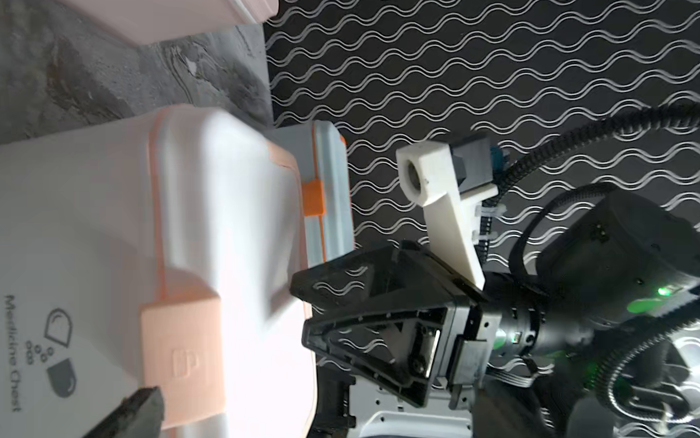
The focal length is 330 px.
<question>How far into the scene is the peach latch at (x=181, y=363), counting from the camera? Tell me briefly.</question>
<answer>It's roughly 12.9 centimetres from the lens.</answer>
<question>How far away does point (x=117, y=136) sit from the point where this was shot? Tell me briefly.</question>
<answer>Approximately 14.4 centimetres.</answer>
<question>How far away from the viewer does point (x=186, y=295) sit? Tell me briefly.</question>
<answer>Estimated at 13.5 centimetres.</answer>
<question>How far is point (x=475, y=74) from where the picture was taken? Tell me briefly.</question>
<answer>Looks like 68.2 centimetres.</answer>
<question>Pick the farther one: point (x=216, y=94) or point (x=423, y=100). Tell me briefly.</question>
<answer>The more distant is point (x=423, y=100).</answer>
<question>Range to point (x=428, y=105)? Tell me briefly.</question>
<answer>Approximately 69.7 centimetres.</answer>
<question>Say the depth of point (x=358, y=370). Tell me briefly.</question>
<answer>Roughly 20.9 centimetres.</answer>
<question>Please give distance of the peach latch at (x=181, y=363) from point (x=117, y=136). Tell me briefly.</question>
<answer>9.9 centimetres</answer>
